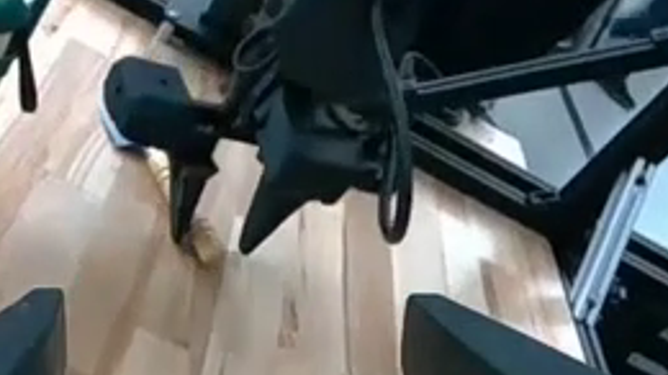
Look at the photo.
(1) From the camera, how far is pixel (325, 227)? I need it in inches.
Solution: Around 25.8 inches
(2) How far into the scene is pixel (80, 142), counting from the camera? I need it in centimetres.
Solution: Around 55.3 centimetres
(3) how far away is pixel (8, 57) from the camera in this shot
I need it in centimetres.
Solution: Around 37.6 centimetres
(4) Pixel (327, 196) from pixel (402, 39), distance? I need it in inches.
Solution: Around 4.4 inches
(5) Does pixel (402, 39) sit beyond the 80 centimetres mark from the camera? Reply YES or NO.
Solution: NO
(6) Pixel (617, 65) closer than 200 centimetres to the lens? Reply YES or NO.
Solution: YES
